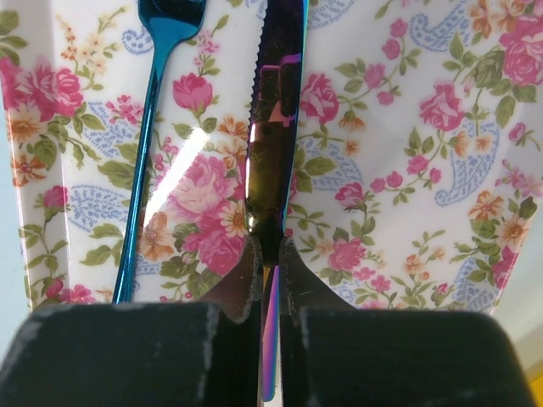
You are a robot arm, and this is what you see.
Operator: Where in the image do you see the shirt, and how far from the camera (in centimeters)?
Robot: not found
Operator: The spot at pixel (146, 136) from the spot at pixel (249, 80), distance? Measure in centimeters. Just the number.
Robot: 4.7
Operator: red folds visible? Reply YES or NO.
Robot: NO
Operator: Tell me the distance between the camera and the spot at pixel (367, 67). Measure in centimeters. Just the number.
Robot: 13.1
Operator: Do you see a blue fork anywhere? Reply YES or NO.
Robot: YES
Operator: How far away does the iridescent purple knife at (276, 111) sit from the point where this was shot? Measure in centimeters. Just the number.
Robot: 12.6
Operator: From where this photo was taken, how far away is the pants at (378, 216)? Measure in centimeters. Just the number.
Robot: not in view
